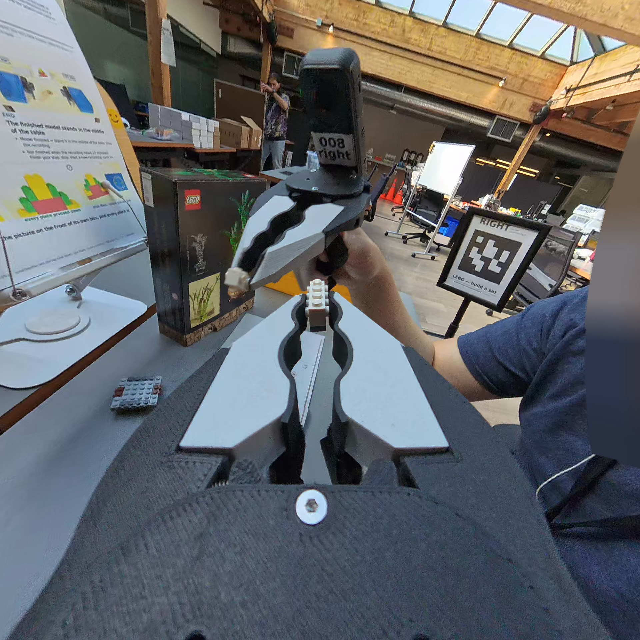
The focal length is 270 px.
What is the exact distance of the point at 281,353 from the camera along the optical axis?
0.304 ft

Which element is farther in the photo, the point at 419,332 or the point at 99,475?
the point at 419,332

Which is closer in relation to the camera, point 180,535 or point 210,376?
point 180,535

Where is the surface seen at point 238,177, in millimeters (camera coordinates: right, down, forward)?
(-125, -221, 415)

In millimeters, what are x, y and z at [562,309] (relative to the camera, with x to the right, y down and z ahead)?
(304, -14, 336)

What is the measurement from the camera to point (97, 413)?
0.331 meters

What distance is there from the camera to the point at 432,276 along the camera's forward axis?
352.6 centimetres

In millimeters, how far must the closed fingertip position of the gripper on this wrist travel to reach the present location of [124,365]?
388

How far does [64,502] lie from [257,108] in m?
5.361

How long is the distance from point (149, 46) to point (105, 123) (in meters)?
4.868

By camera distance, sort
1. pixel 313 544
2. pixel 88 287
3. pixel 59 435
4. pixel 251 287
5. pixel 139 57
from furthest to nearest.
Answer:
pixel 139 57 → pixel 88 287 → pixel 59 435 → pixel 251 287 → pixel 313 544

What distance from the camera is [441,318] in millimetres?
2531

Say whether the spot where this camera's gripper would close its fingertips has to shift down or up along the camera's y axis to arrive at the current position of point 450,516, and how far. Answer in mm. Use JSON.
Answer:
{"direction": "down", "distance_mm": 50}

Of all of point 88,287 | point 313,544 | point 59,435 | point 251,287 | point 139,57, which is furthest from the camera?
point 139,57

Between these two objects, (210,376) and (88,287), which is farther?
(88,287)

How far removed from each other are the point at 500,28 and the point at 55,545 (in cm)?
820.1

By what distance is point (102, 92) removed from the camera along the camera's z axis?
0.382m

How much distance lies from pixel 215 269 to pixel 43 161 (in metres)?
0.220

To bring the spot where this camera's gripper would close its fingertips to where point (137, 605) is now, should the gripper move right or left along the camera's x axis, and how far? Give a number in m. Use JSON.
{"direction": "left", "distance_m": 0.026}

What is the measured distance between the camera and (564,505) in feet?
0.951

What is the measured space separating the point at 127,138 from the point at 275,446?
0.554m

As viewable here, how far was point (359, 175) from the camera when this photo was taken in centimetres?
25.7

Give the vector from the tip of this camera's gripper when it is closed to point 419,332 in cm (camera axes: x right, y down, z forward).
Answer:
(15.9, 3.4, 27.4)

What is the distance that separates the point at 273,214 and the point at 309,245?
0.049 metres

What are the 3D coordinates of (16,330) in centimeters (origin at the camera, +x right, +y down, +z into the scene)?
(-44.3, 1.5, 39.1)

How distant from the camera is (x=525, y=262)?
86.4 cm

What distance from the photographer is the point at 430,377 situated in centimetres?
8.3
